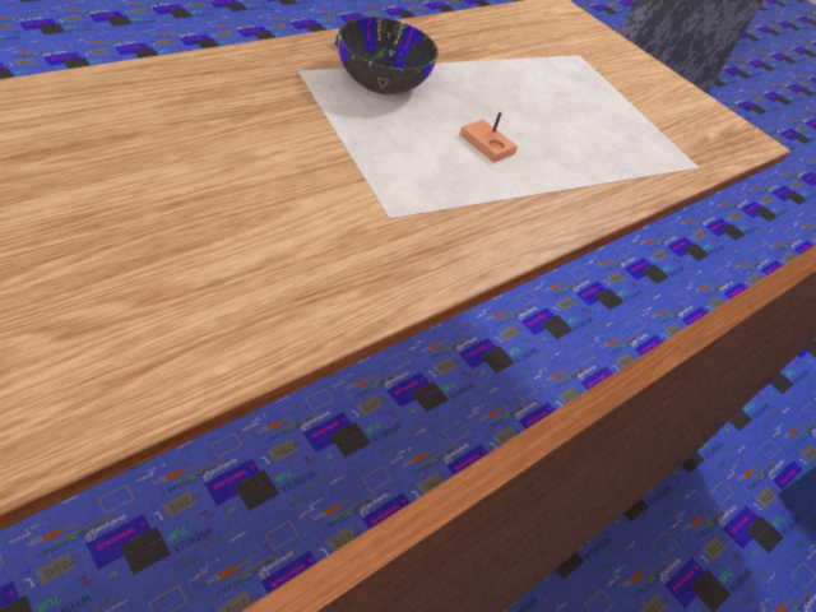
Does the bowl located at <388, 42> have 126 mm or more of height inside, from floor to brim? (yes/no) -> no
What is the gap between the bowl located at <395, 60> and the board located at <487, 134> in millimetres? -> around 106 mm
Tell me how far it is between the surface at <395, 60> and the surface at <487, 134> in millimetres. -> around 246 mm
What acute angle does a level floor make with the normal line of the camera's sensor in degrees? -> around 47 deg
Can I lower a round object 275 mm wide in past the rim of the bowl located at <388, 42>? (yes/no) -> no
